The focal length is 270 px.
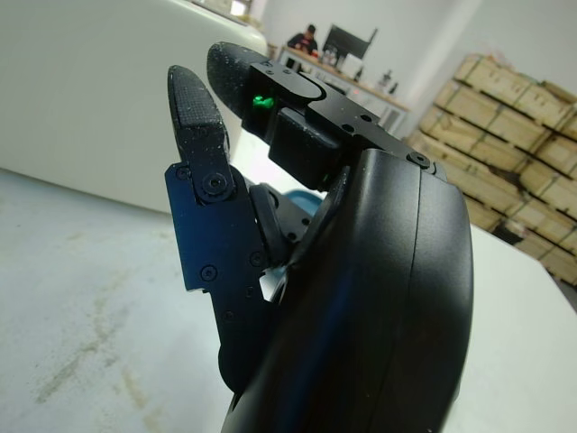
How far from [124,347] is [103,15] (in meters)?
0.14

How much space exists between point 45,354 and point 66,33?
13.0 cm

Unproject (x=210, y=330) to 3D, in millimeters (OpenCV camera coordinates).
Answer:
(-33, 57, 129)

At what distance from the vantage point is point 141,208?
6.80 inches

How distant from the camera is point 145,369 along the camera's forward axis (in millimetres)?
105

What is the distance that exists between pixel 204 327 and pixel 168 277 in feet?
0.11

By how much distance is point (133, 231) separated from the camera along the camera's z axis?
6.15 inches

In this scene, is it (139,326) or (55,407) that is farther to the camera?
(139,326)

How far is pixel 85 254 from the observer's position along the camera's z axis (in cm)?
13.2

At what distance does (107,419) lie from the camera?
0.293 ft

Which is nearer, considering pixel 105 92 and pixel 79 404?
pixel 79 404

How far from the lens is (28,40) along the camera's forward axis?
114 mm

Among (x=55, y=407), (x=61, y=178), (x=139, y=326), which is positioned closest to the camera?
(x=55, y=407)

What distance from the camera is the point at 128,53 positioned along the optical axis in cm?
12.3

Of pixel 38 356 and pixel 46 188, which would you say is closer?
pixel 38 356

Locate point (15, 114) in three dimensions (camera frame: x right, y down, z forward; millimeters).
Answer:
(-131, -48, 131)

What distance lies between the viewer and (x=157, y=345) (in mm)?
114

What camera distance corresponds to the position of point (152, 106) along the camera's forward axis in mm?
138

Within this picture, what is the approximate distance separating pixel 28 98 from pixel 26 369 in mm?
120

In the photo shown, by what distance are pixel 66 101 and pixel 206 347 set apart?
0.14m

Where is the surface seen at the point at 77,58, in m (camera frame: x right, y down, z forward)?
(-0.091, -0.070, 0.121)

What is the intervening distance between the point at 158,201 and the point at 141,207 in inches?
0.49

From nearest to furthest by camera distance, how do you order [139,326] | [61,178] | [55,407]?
[55,407] → [139,326] → [61,178]
